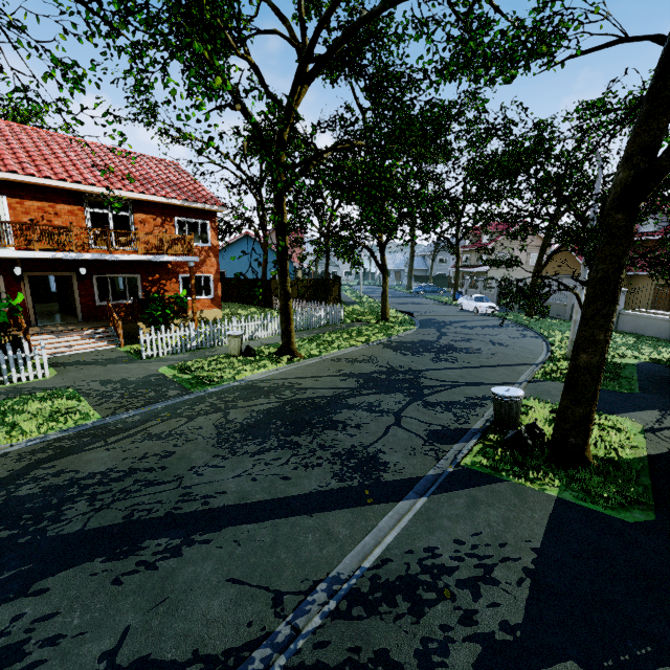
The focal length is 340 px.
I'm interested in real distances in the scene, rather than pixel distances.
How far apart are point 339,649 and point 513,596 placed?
2016 mm

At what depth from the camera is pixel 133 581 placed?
394 cm

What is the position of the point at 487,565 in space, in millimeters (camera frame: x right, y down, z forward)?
(1886, 2859, 4148)

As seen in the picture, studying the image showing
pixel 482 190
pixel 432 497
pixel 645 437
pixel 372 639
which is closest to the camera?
pixel 372 639

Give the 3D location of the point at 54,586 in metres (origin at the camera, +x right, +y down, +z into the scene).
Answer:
(-3.22, 2.90, 3.86)

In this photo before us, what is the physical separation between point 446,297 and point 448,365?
1168 inches

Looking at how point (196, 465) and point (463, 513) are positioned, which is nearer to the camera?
point (463, 513)

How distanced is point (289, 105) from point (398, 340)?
11059mm

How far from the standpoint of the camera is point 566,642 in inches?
129

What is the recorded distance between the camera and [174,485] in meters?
5.65

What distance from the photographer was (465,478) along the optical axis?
19.5 ft

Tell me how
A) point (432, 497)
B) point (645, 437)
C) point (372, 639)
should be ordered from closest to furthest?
point (372, 639)
point (432, 497)
point (645, 437)

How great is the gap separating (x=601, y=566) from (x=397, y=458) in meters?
3.24

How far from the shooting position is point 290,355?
44.5 feet

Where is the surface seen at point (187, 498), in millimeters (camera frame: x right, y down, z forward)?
(-2343, 2610, 5336)

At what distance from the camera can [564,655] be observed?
10.4 feet

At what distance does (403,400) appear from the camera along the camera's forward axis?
9.44 meters

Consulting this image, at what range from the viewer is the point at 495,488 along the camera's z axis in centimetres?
566

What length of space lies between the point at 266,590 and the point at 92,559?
90.3 inches

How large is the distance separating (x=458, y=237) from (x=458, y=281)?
4635 mm

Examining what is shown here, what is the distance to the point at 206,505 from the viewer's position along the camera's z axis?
5.21 meters

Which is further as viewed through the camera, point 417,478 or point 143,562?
point 417,478
